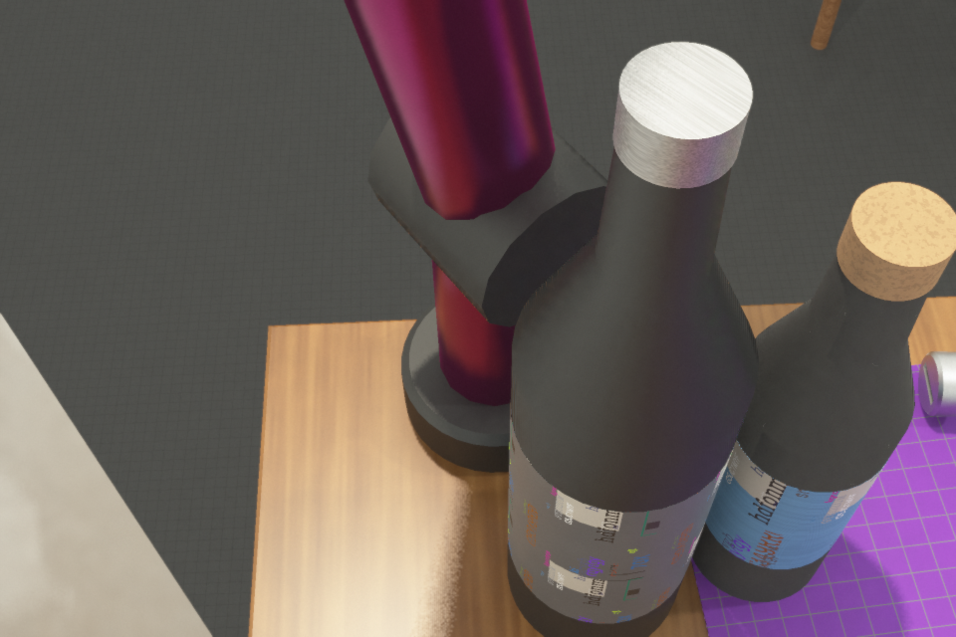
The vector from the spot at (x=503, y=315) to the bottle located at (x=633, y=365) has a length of 4.4 in.
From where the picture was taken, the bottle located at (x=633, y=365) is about 12.7 in away.
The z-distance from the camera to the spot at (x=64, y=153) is 74.6 in.
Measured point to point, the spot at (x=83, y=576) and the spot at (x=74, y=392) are 40.0 in apart.
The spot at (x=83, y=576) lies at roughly 27.4 in from the camera.
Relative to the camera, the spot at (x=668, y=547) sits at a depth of 16.0 in.
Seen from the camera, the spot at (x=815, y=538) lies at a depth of 17.6 in.
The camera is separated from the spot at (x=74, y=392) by 65.1 in.
